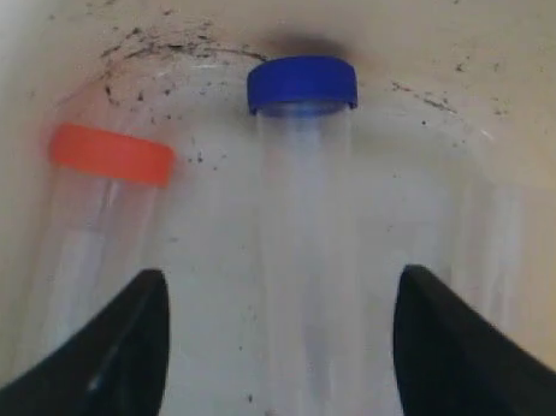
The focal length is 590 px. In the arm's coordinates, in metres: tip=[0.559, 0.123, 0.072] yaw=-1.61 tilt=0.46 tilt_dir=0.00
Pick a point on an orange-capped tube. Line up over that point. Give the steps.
Orange-capped tube: pixel (100, 202)
Spot straight below the gripper: (282, 275)
Gap right in the picture ≈ -0.057 m
Gap up in the picture ≈ 0.022 m
Picture right, in the arm's axes = (cos(yaw), sin(yaw)) = (cos(-1.61), sin(-1.61)) = (-0.039, -0.999)
Picture up, in the arm's axes = (-sin(yaw), cos(yaw)) = (0.999, -0.039)
Move = gap right × picture right + gap up × picture up = -0.057 × (-0.039, -0.999) + 0.022 × (0.999, -0.039) = (0.024, 0.056) m
New position = tip + move = (0.559, 0.123) + (0.024, 0.056) = (0.583, 0.179) m
Length of the move = √(0.024² + 0.056²) = 0.061 m
Lined up already (within 0.02 m)? 0.061 ≥ 0.02, so no
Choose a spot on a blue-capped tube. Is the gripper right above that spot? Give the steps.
Blue-capped tube: pixel (305, 202)
Spot straight below the gripper: (282, 275)
Gap right in the picture ≈ 0.007 m
Gap up in the picture ≈ 0.022 m
Picture right, in the arm's axes = (cos(yaw), sin(yaw)) = (cos(-1.61), sin(-1.61)) = (-0.039, -0.999)
Picture up, in the arm's axes = (-sin(yaw), cos(yaw)) = (0.999, -0.039)
Move = gap right × picture right + gap up × picture up = 0.007 × (-0.039, -0.999) + 0.022 × (0.999, -0.039) = (0.022, -0.008) m
New position = tip + move = (0.559, 0.123) + (0.022, -0.008) = (0.581, 0.115) m
Length of the move = √(0.022² + (-0.008)²) = 0.023 m
Lined up (within 0.02 m)? 0.023 ≥ 0.02, so no
